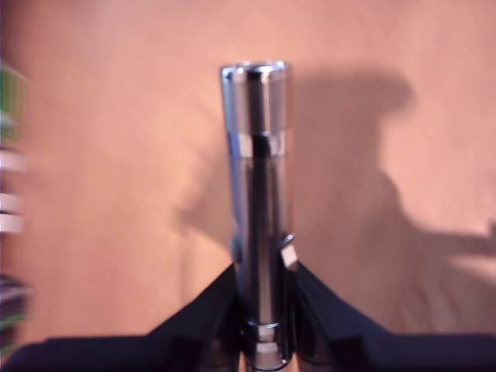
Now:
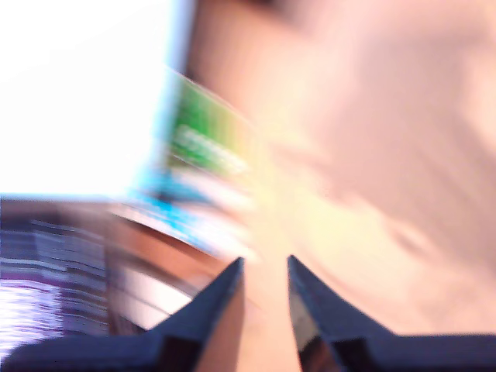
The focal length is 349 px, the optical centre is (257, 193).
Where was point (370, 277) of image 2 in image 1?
[120, 210]
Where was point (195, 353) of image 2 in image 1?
on the gripper
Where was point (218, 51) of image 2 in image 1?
out of view
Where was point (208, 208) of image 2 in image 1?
out of view
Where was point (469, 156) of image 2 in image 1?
[179, 38]
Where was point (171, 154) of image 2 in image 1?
out of view
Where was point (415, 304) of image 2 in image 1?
[166, 226]
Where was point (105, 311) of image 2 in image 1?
out of view
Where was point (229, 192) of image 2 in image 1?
out of view
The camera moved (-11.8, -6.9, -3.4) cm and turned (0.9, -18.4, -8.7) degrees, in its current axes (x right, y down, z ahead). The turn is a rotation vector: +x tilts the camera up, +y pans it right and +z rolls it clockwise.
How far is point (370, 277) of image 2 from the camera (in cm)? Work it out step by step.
In image 1: (120, 210)
Lens distortion: small
Corrected for the turn = (120, 210) rotated by (-0.9, 18.4, 8.7) degrees = (237, 203)
Parallax in x = 237 − 370 = -133 px
Pixels from centre = 237 − 257 = -20 px
Depth = (focal length × move right − pixels from centre × move ahead) ÷ parallax = (349 × (-11.8) − (-20) × (-3.4)) ÷ (-133) = (-4118.2 − 68) ÷ (-133) = -4186.2 ÷ (-133) = 31.5 cm
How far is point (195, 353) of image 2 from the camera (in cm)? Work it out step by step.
In image 1: it moves with the camera, so can't triangulate
Estimated depth ≈ 7.2 cm
